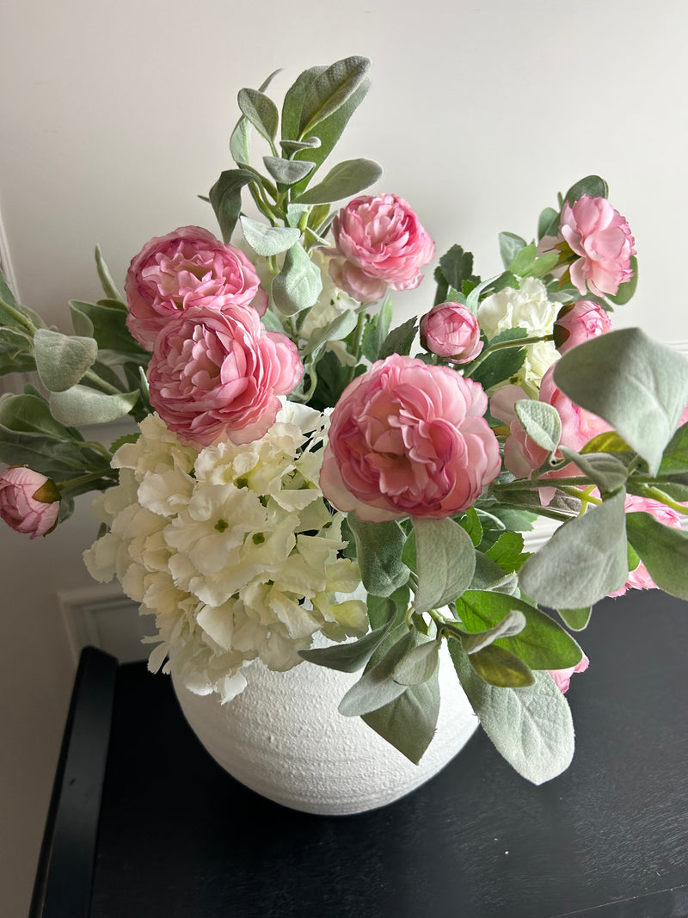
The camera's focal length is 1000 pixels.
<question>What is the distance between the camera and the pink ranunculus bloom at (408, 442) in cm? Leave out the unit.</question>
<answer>48.0</answer>
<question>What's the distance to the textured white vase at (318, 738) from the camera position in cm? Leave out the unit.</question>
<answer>68.1</answer>
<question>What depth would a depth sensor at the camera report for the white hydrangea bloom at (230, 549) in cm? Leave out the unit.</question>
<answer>54.9</answer>
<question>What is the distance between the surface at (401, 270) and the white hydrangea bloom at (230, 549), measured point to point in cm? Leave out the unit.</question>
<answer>23.1</answer>
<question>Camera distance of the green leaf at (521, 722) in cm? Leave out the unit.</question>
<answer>53.2</answer>
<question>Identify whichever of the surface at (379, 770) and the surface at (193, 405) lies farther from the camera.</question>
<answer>surface at (379, 770)</answer>
